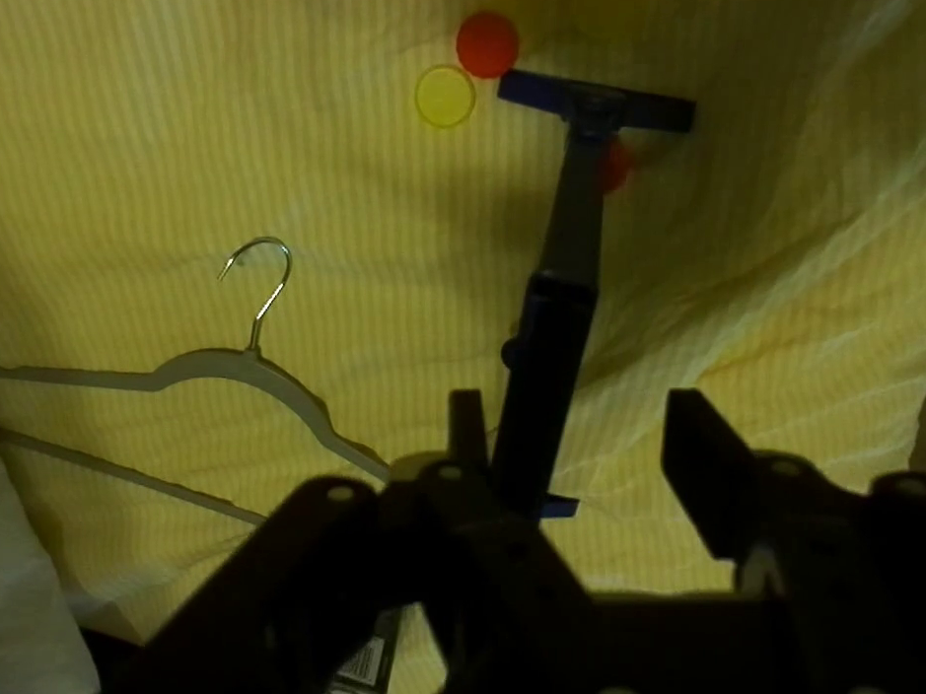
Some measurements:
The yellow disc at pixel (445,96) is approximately 33 millimetres in width.
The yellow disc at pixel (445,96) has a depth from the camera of 380 millimetres.
